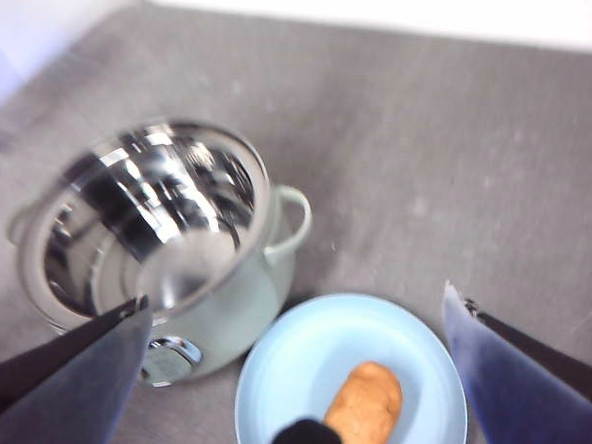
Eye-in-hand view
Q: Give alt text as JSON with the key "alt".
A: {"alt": "A pale green pot with a shiny interior beside a light blue plate holding a brownish-orange object on a grey surface"}
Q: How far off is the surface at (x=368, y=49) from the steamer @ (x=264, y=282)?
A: Close to 47.0 cm.
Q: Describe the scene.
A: A pale green pot with a shiny metal interior stands on a grey surface. Next to it is a light blue plate holding a brownish-orange, potato-like object. Parts of the gripper show at the edges of the view.
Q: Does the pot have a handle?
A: Yes, it does.
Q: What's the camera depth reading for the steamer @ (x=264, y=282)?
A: Its depth is about 39.3 cm.
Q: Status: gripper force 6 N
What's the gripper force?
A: The gripper force is 6 N.
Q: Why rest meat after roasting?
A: Resting lets the juices settle, so less is lost when the meat is cut.
